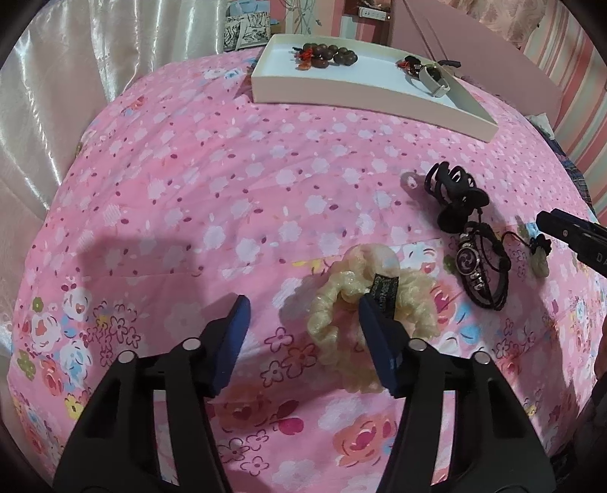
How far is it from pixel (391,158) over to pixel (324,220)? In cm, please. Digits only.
9.9
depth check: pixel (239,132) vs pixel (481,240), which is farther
pixel (239,132)
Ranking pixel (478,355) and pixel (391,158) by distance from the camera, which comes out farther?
pixel (391,158)
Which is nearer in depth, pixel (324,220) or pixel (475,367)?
pixel (475,367)
